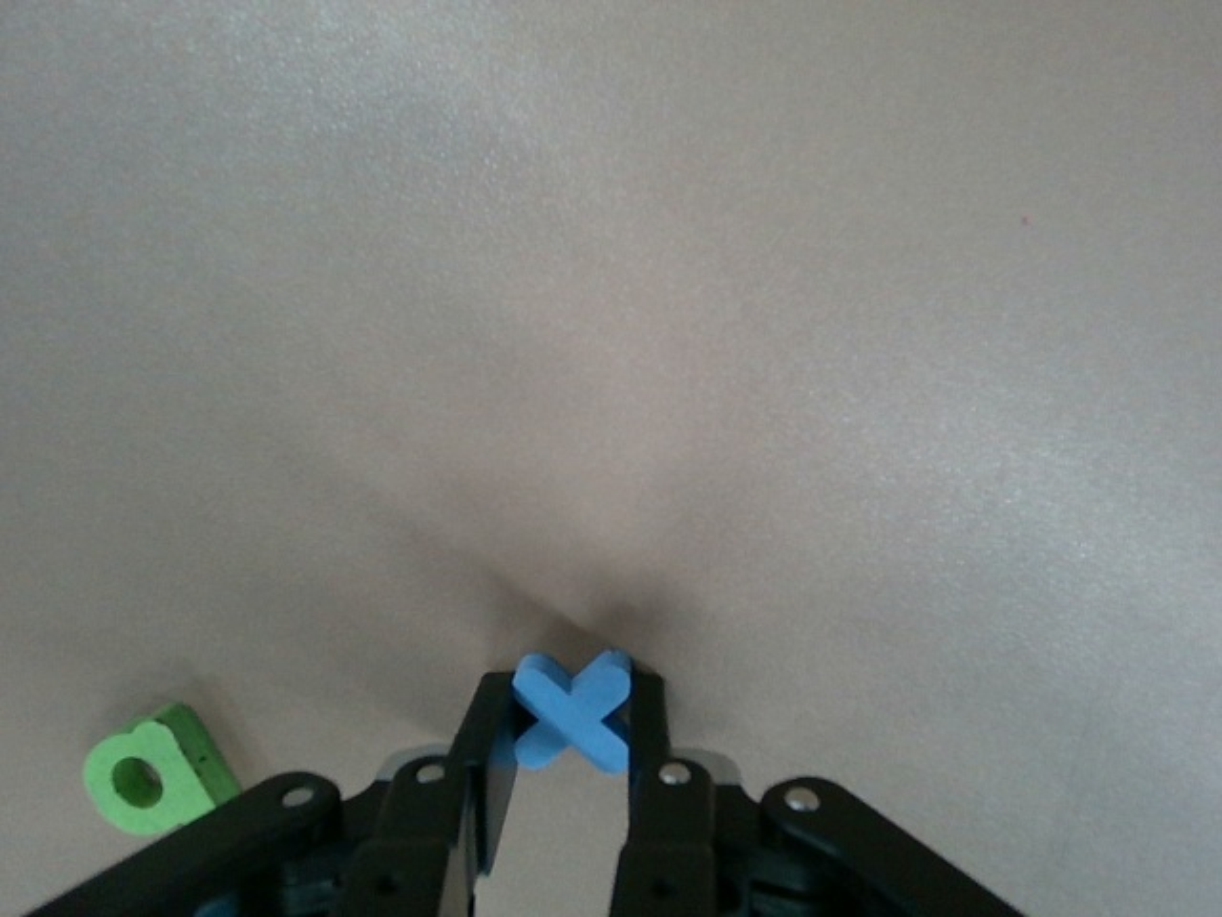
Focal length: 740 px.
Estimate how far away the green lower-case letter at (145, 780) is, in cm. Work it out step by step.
Physical span ≈ 2.7 cm
Endpoints: (96, 809), (212, 743)
Span in pixels = √((212 - 96)² + (809 - 743)²) = 133 px
Depth = focal length · physical span / span in pixels = 740 · 2.7 / 133 = 15.0 cm
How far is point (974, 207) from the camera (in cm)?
14.0
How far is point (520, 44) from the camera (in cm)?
13.6
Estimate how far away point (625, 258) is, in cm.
14.2
